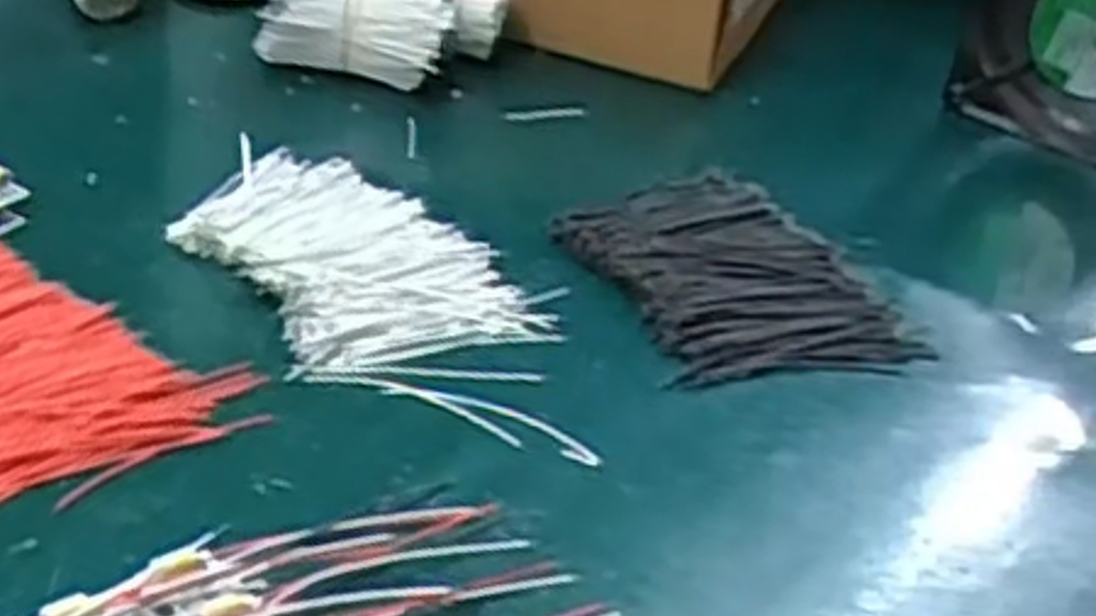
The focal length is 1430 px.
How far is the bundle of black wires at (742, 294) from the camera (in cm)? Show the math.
Edge pixels: (554, 224), (933, 357)
Real size ~ 15.8 cm
Size in pixels = sqrt((933 - 554)**2 + (357 - 224)**2) = 402 px
Distance = focal length * real size / size in pixels = 1430 * 15.8 / 402 = 56.2 cm
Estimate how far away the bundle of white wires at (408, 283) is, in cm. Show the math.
Edge pixels: (165, 228), (600, 463)
Real size ~ 18.9 cm
Size in pixels = sqrt((600 - 165)**2 + (463 - 228)**2) = 494 px
Distance = focal length * real size / size in pixels = 1430 * 18.9 / 494 = 54.7 cm
